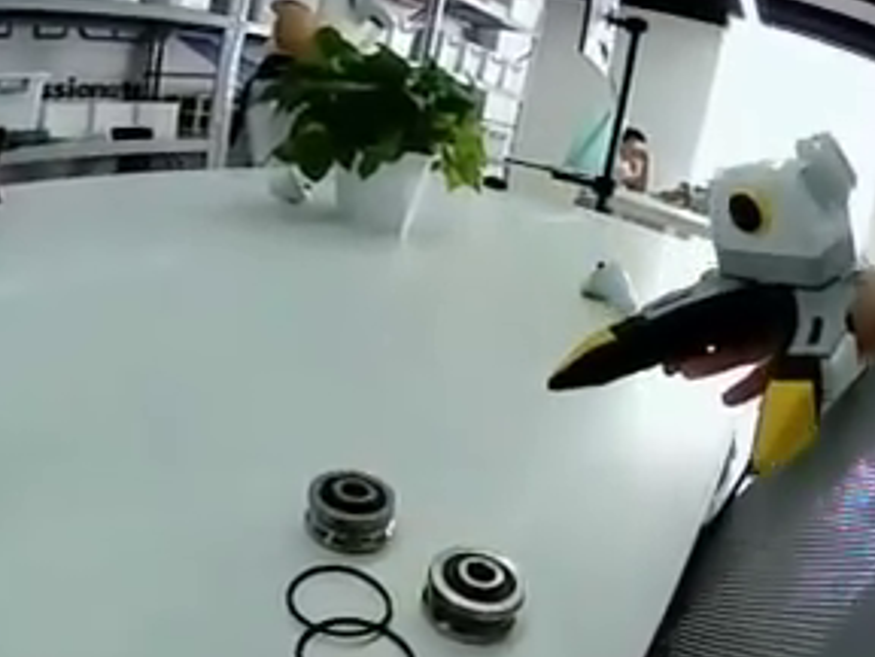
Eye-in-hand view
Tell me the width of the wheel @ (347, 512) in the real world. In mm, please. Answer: roughly 41 mm
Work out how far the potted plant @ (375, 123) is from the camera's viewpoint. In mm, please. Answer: roughly 856 mm
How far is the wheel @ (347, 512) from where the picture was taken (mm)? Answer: roughly 279 mm
